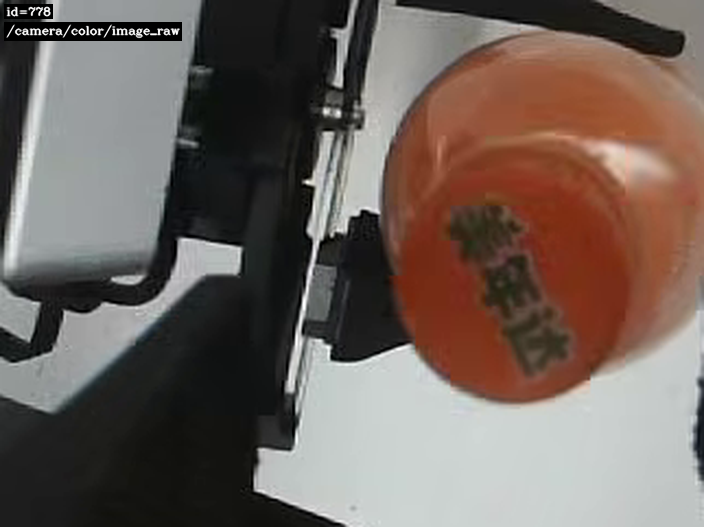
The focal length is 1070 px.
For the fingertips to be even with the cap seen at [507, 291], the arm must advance 0.3 inches.
